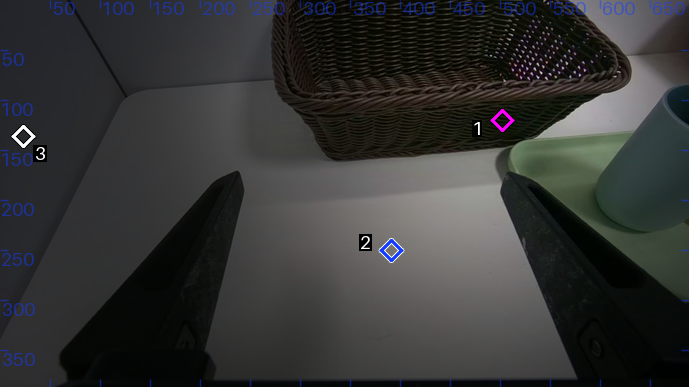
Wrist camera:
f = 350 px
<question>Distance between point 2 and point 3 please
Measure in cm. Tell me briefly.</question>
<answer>Around 32.3 cm, point to point.</answer>
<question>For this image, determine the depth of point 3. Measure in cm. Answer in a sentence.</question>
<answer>I'd estimate 28.9 cm.</answer>
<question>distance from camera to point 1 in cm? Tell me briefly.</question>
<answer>30.9 cm or so.</answer>
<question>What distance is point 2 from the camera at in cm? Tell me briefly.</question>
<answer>Somewhere near 28.9 cm.</answer>
